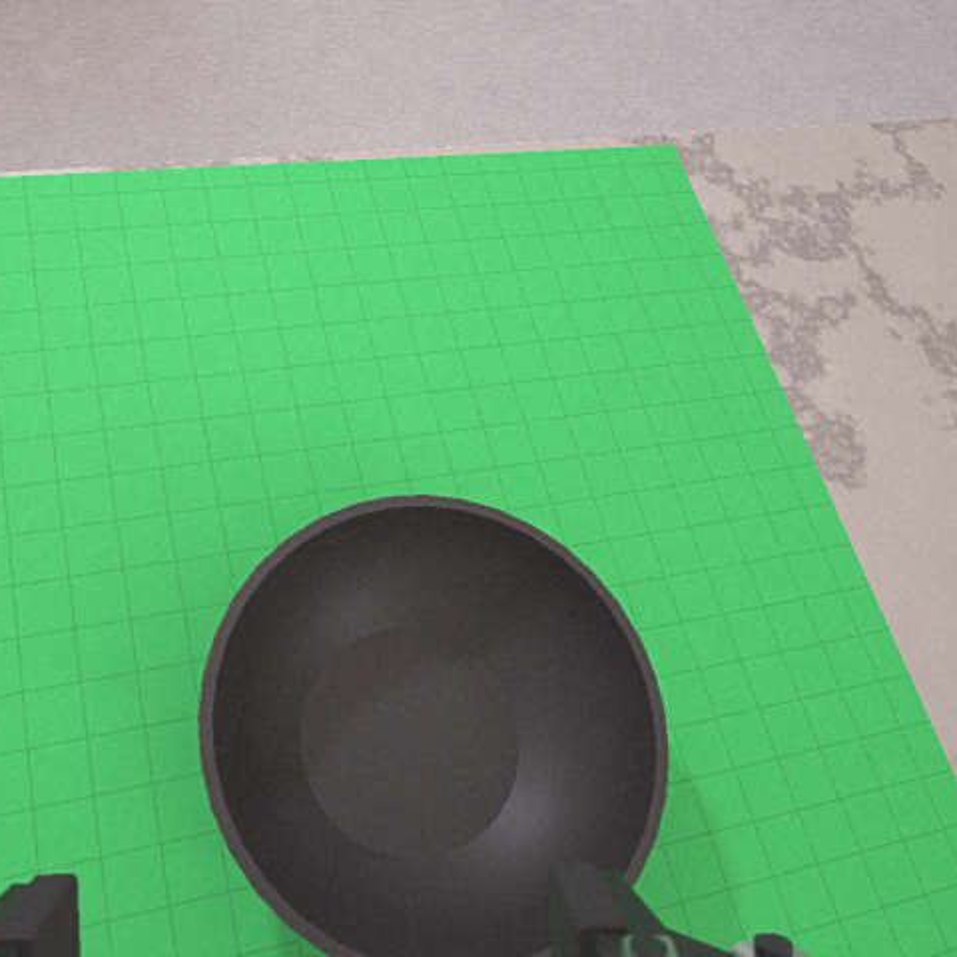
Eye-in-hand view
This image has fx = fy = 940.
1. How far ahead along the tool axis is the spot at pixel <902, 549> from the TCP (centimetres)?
Estimated 15.2 centimetres.
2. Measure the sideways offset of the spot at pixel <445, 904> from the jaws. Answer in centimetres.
2.6 centimetres right.
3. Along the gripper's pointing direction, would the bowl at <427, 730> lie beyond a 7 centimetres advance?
Yes
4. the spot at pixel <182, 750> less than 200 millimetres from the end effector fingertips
Yes
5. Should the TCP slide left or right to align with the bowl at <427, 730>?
Looks like right.
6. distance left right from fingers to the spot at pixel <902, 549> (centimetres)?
Looks like 17.4 centimetres right.
